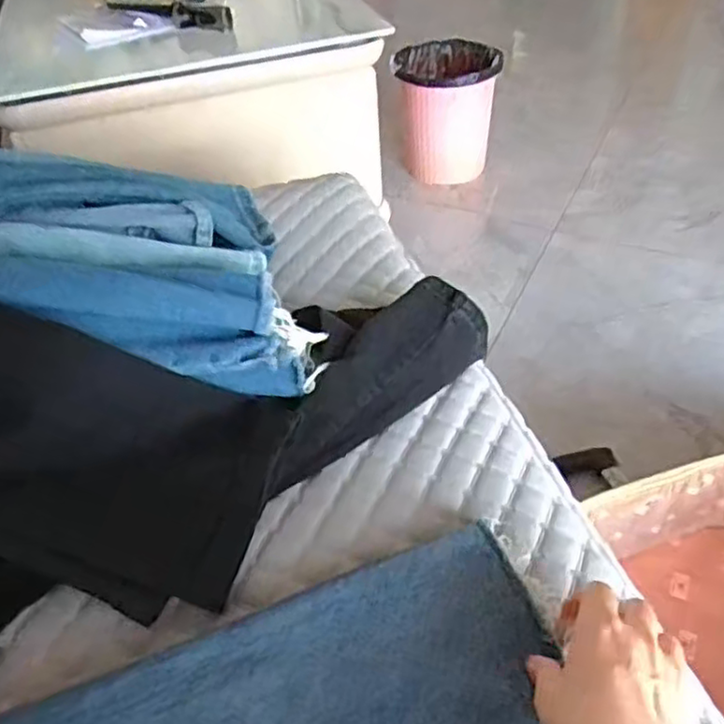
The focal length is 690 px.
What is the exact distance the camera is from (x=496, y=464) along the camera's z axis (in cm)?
56.5

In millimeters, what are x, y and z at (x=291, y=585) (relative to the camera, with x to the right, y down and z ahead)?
(-51, 160, 492)

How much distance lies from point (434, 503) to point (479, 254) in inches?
41.43

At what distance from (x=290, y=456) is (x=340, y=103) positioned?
33.29 inches

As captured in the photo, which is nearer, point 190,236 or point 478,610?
point 478,610

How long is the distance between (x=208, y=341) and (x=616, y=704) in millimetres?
377

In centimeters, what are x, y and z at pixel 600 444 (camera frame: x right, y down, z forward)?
(37.9, 13.2, 109.3)

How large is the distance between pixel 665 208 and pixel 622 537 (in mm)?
955

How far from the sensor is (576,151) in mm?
1834

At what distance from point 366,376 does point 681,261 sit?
1.084 metres

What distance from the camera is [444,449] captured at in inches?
22.63

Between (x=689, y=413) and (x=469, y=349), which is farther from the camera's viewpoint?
(x=689, y=413)

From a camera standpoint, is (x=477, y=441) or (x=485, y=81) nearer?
(x=477, y=441)

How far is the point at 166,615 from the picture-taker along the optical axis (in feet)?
1.587

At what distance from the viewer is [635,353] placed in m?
1.247

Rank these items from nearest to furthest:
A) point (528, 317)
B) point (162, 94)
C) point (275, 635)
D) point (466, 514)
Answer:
point (275, 635) < point (466, 514) < point (162, 94) < point (528, 317)

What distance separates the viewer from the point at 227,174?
1.191m

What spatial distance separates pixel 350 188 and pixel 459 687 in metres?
0.659

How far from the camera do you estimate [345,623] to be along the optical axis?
1.493 ft

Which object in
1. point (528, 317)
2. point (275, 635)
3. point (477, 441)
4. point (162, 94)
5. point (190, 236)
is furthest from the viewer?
point (528, 317)

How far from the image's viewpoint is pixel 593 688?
33.7cm

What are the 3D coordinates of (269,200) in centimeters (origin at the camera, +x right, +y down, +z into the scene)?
(-11.9, -20.8, 88.4)

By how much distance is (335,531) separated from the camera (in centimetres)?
52.1
